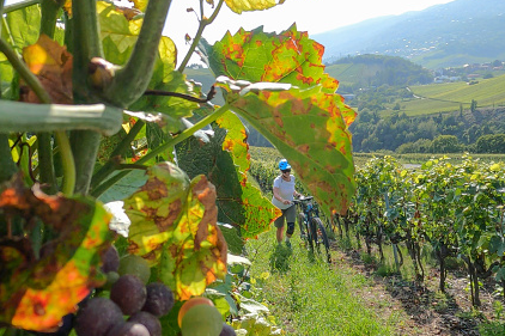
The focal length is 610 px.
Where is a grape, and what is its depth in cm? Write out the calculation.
Location: (128, 294)
Opposite edges: (122, 275), (134, 312)
Size in pixels = sqrt((134 - 122)^2 + (312 - 275)^2) = 39 px
Real size ≈ 1.8 cm
Depth = focal length * real size / size in pixels = 610 * 1.8 / 39 = 28.2 cm
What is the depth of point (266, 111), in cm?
30.7
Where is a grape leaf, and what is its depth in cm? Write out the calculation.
Location: (291, 108)
Opposite edges: (241, 31), (351, 194)
Size in pixels = sqrt((351 - 241)^2 + (194 - 31)^2) = 197 px
Real size ≈ 10.3 cm
Depth = focal length * real size / size in pixels = 610 * 10.3 / 197 = 31.9 cm
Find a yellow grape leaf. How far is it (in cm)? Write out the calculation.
Location: (177, 230)
Opposite edges: (154, 165), (201, 293)
Size in pixels = sqrt((201 - 154)^2 + (293 - 165)^2) = 136 px
Real size ≈ 7.3 cm
Depth = focal length * real size / size in pixels = 610 * 7.3 / 136 = 32.7 cm
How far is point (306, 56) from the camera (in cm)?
42.8
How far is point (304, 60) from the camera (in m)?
0.428
